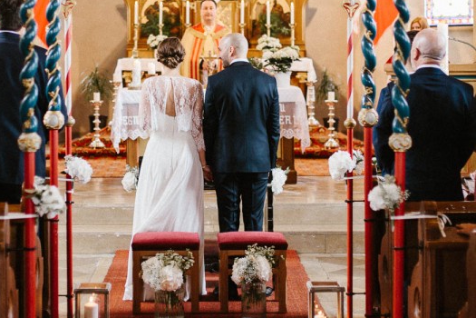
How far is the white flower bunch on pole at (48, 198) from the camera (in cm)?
407.0
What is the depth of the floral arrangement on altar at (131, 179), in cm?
642.6
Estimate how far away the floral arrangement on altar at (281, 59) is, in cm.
946.9
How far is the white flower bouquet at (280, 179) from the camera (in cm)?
660.2
